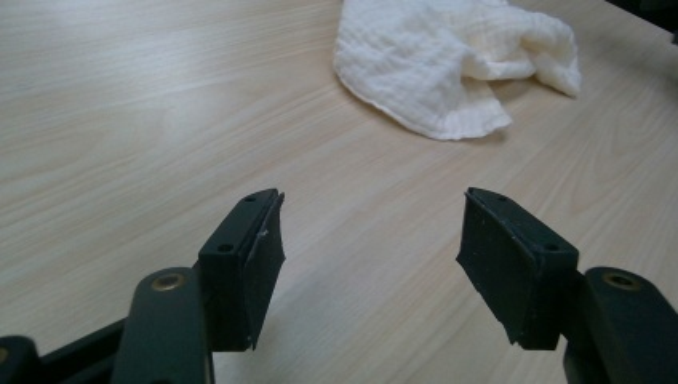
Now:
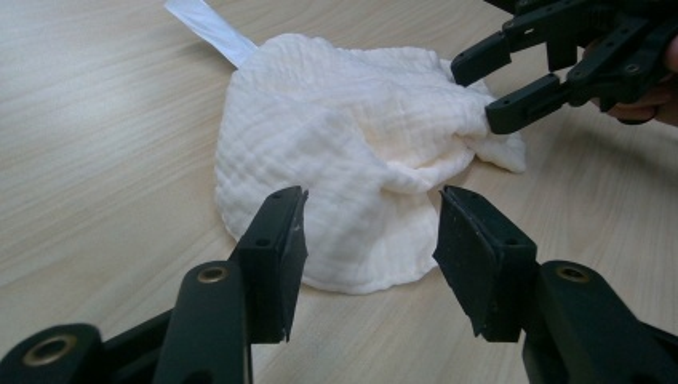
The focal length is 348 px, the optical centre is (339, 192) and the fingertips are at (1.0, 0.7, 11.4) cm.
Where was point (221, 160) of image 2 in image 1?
[343, 32]
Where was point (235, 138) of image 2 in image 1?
[356, 18]
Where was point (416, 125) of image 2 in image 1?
[492, 29]
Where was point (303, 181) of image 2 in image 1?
[404, 48]
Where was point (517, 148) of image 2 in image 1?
[574, 75]
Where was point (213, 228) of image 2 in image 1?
[330, 83]
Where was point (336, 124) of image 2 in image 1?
[433, 13]
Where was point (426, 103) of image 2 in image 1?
[502, 12]
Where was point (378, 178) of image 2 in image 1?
[462, 50]
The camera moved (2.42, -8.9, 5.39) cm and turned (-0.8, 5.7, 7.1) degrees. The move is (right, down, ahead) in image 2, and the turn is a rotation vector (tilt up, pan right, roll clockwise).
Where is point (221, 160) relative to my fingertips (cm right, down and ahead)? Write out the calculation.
In image 1: (343, 32)
Lens distortion: small
With the camera's turn undone = (343, 32) rotated by (0.8, -5.7, -7.1) degrees = (288, 28)
Shift in y = 28 − 160 = -132 px
Pixels from centre = 28 − 192 = -164 px
Depth = (focal length × move down − pixels from centre × move ahead) / shift = (348 × (-8.9) − (-164) × 5.39) / (-132) = (-3097.2 − (-883.96)) / (-132) = -2213.24 / (-132) = 16.8 cm
Right of the camera = (x − centre x) × depth / focal length = (221 − 339) × 16.8 / 348 = -5.7 cm
Down from the camera = (y − centre y) × depth / focal length = (160 − 192) × 16.8 / 348 = -1.5 cm
From the fingertips = (right, down, depth) − fingertips = (-5.7, -1.5, 16.8) − (1.0, 0.7, 11.4) = (-6.7, -2.2, 5.4) cm
Would the fingertips close on that exact spot? no
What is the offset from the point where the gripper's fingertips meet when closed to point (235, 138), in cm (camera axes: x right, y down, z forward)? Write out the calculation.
In image 1: (356, 18)
Lens distortion: small
With the camera's turn undone = (356, 18) rotated by (0.8, -5.7, -7.1) degrees = (299, 13)
Shift in y = 13 − 138 = -125 px
Pixels from centre = 13 − 192 = -179 px
Depth = (focal length × move down − pixels from centre × move ahead) / shift = (348 × (-8.9) − (-179) × 5.39) / (-125) = (-3097.2 − (-964.81)) / (-125) = -2132.39 / (-125) = 17.1 cm
Right of the camera = (x − centre x) × depth / focal length = (235 − 339) × 17.1 / 348 = -5.1 cm
Down from the camera = (y − centre y) × depth / focal length = (138 − 192) × 17.1 / 348 = -2.7 cm
From the fingertips = (right, down, depth) − fingertips = (-5.1, -2.7, 17.1) − (1.0, 0.7, 11.4) = (-6.1, -3.4, 5.7) cm
Would the fingertips close on that exact spot? no
